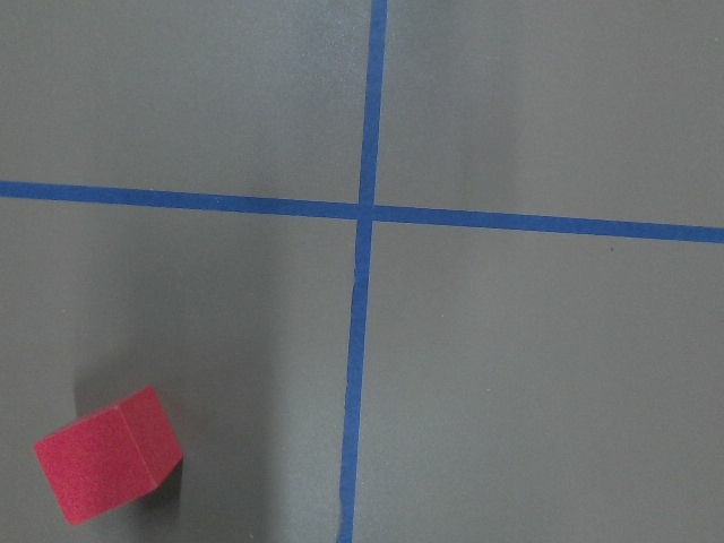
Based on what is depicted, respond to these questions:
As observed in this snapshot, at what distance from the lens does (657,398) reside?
1.124 feet

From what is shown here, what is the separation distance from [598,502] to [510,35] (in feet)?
1.018

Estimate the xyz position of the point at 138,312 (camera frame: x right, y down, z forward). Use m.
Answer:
(-0.141, 0.027, 0.329)

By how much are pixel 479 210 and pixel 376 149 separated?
77 mm

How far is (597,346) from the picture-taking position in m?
0.341

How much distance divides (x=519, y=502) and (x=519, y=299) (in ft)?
0.435

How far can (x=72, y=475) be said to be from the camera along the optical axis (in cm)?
27.6

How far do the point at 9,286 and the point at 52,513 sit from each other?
0.478 ft

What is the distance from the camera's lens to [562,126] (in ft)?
1.113

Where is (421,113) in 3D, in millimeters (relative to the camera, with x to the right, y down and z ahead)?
(38, -100, 335)

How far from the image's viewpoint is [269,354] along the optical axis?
0.332 m

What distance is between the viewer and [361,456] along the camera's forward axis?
13.18 inches

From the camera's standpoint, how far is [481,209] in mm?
337

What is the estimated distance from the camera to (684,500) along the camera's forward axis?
0.344 metres

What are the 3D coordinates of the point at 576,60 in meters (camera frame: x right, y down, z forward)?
(0.140, -0.136, 0.340)

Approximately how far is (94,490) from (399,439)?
177 millimetres

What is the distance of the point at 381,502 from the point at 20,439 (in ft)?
0.760

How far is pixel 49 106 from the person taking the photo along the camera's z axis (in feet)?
1.067
